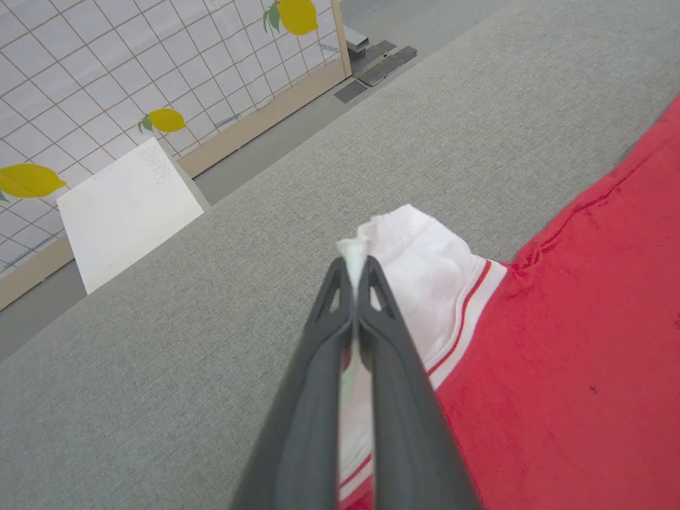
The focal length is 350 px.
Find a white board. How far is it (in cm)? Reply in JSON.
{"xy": [127, 212], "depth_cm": 60.9}
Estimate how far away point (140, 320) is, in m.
0.25
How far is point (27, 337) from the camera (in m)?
0.70
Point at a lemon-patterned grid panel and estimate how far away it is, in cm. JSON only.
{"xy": [30, 106], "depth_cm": 53.1}
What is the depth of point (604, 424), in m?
0.17
